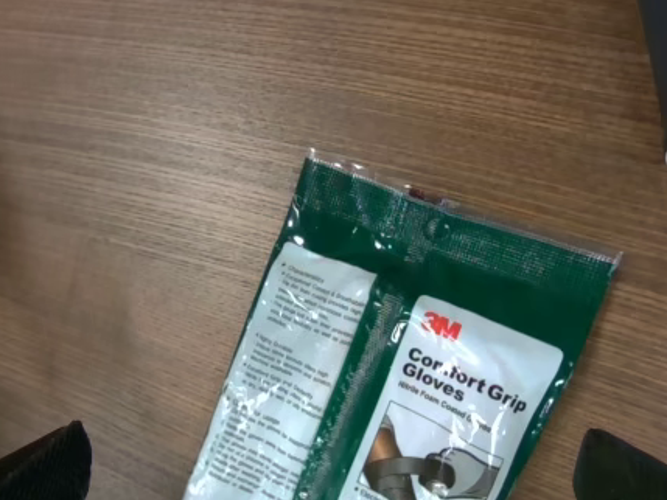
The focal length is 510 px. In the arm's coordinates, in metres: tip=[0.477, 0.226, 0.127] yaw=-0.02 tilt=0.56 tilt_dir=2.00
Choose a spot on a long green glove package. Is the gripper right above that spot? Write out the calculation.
Long green glove package: pixel (422, 315)
Spot straight below the gripper: (408, 373)
Error right in the picture: about 0.007 m
Error up in the picture: about 0.024 m
Picture right, in the arm's axes = (cos(yaw), sin(yaw)) = (cos(-0.02), sin(-0.02)) = (1.000, -0.020)
Picture up, in the arm's axes = (-sin(yaw), cos(yaw)) = (0.020, 1.000)
Move = error right * picture right + error up * picture up = 0.007 * (1.000, -0.020) + 0.024 * (0.020, 1.000) = (0.007, 0.024) m
New position = tip + move = (0.477, 0.226) + (0.007, 0.024) = (0.484, 0.250) m
Distance to move = sqrt(0.007^2 + 0.024^2) = 0.025 m
Lined up (within 0.02 m)? 0.025 >= 0.02, so no
